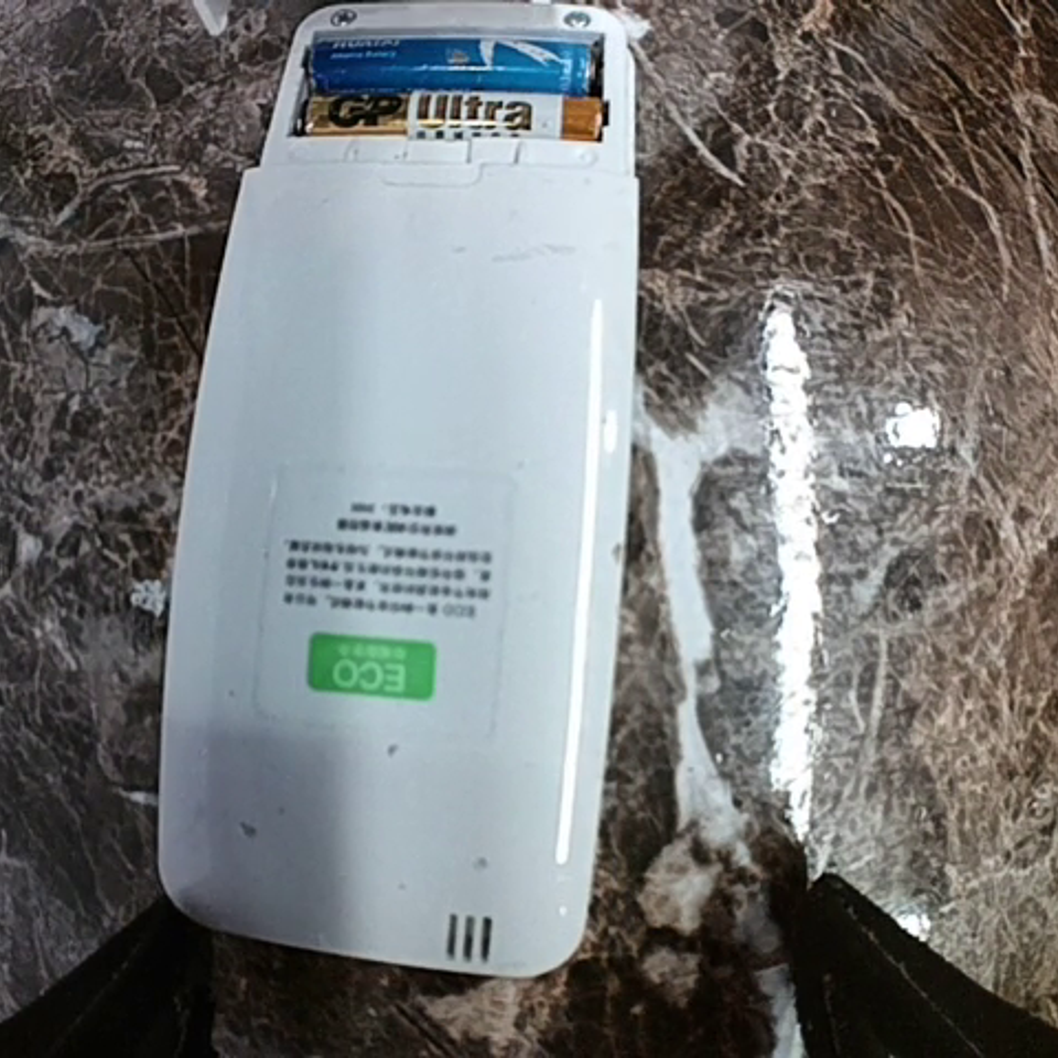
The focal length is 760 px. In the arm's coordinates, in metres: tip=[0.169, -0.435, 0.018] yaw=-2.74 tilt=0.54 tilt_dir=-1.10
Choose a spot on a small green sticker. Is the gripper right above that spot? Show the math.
Small green sticker: pixel (347, 662)
Spot straight below the gripper: (506, 932)
Gap right in the image ~ -0.018 m
Gap up in the image ~ 0.038 m
Image right, in the arm's axes = (cos(yaw), sin(yaw)) = (cos(-2.74), sin(-2.74)) = (-0.920, -0.391)
Image up, in the arm's axes = (-sin(yaw), cos(yaw)) = (0.391, -0.920)
Move = gap right * image right + gap up * image up = -0.018 * (-0.920, -0.391) + 0.038 * (0.391, -0.920) = (0.031, -0.028) m
Target = tip + move = (0.169, -0.435) + (0.031, -0.028) = (0.200, -0.463) m
Length of the move = sqrt(0.031**2 + (-0.028)**2) = 0.042 m
Lined up (within 0.02 m)? 0.042 >= 0.02, so no
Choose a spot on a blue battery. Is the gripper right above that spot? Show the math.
Blue battery: pixel (347, 65)
Spot straight below the gripper: (506, 932)
Gap right in the image ~ -0.022 m
Gap up in the image ~ 0.123 m
Image right, in the arm's axes = (cos(yaw), sin(yaw)) = (cos(-2.74), sin(-2.74)) = (-0.920, -0.391)
Image up, in the arm's axes = (-sin(yaw), cos(yaw)) = (0.391, -0.920)
Move = gap right * image right + gap up * image up = -0.022 * (-0.920, -0.391) + 0.123 * (0.391, -0.920) = (0.068, -0.105) m
Target = tip + move = (0.169, -0.435) + (0.068, -0.105) = (0.237, -0.540) m
Length of the move = sqrt(0.068**2 + (-0.105)**2) = 0.125 m
Lined up (within 0.02 m)? 0.125 >= 0.02, so no
